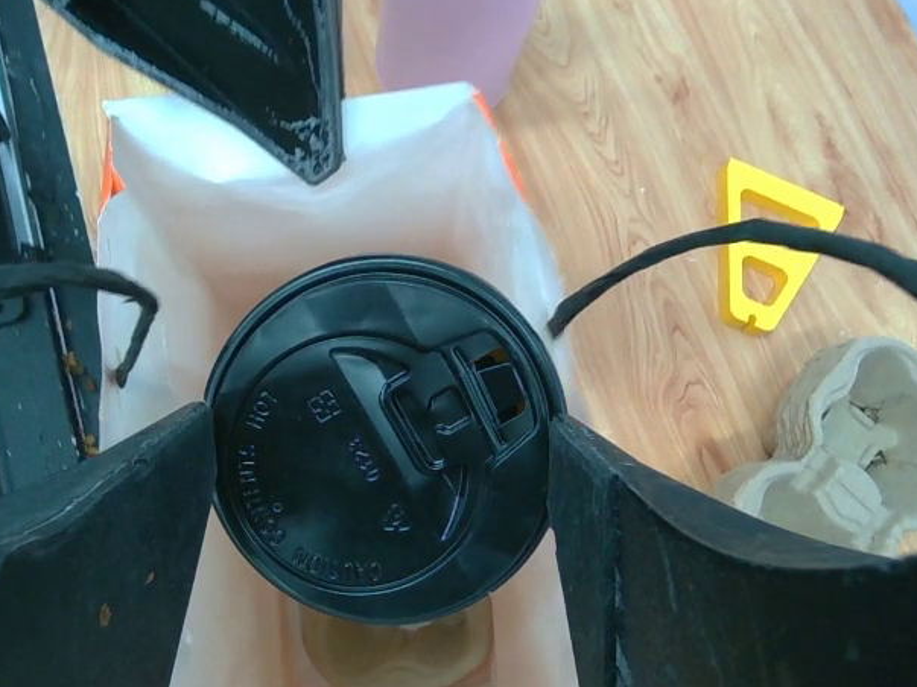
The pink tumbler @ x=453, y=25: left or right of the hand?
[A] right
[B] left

A

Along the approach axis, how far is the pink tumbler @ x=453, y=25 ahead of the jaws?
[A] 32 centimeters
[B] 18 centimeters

A

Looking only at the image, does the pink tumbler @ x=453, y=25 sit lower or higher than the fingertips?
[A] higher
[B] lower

A

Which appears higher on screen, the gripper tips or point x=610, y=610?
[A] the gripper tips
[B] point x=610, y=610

A

